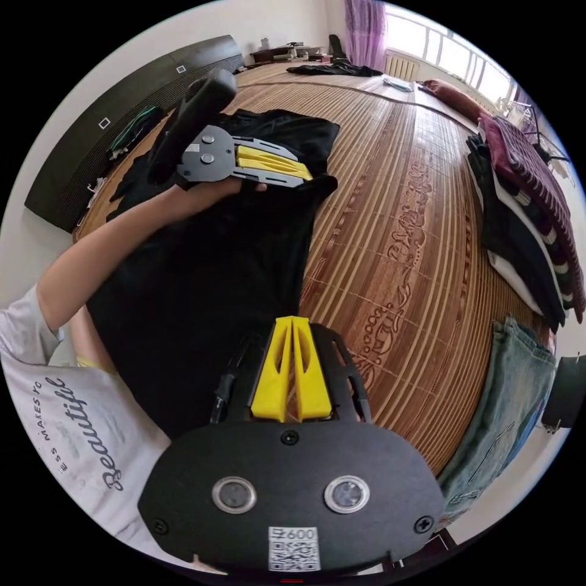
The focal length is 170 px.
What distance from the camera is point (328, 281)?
269 millimetres

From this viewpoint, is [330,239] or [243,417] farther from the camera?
[330,239]

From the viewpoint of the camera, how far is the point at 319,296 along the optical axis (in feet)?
0.881

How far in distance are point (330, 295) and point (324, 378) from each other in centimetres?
20.1

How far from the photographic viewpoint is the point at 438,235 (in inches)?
8.79

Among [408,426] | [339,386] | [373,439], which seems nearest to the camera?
[373,439]

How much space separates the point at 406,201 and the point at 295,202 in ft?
0.705

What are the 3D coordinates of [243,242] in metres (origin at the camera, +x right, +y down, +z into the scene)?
(-0.096, -0.113, 0.311)

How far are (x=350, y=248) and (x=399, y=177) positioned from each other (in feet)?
0.707

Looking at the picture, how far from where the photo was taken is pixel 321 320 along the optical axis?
0.260m

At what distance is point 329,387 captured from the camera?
67 mm

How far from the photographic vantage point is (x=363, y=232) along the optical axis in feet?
0.881

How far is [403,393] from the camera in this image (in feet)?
0.664

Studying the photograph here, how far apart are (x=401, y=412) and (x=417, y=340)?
0.373 feet

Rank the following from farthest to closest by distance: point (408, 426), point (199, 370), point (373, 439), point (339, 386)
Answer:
1. point (199, 370)
2. point (408, 426)
3. point (339, 386)
4. point (373, 439)

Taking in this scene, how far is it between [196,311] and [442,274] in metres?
0.441

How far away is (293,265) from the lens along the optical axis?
28.8cm

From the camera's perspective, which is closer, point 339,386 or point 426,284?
point 339,386

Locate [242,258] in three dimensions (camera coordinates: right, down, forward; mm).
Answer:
(-95, -79, 305)

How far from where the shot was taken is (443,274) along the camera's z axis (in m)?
0.212

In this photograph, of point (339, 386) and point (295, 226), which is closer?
point (339, 386)

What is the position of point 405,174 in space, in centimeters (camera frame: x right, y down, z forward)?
(24.0, -27.0, 26.1)

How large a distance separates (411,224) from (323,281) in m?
0.190
